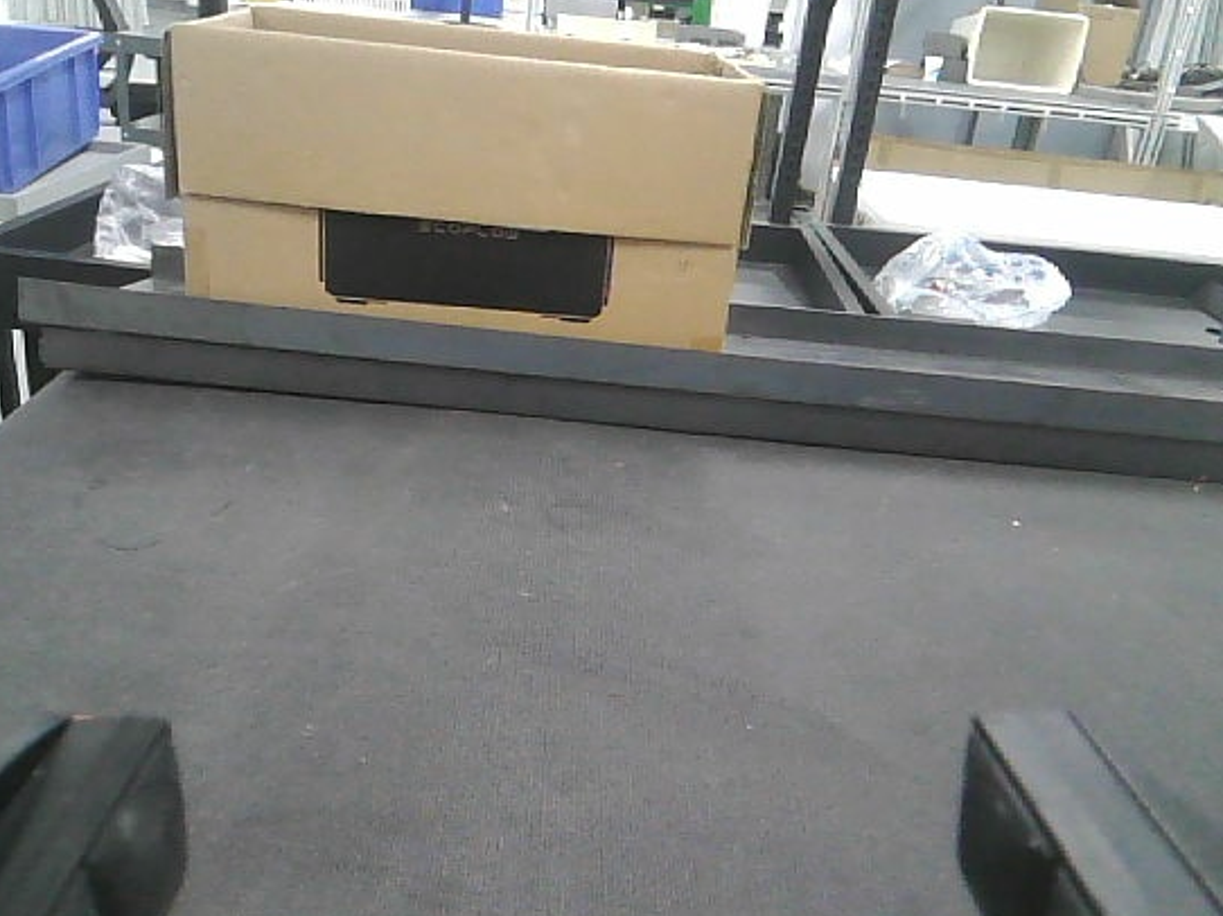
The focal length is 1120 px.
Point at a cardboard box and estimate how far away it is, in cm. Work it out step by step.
Location: (386, 168)
Endpoints: (176, 143), (748, 206)
Size in the image = √((748 − 176)² + (206 − 143)²) = 575 px
Physical size ≈ 43.9 cm
Distance = focal length × physical size / size in the image = 1120 × 43.9 / 575 = 85.5 cm
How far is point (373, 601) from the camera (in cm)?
67.2
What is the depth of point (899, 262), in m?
1.64
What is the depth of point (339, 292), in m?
0.90
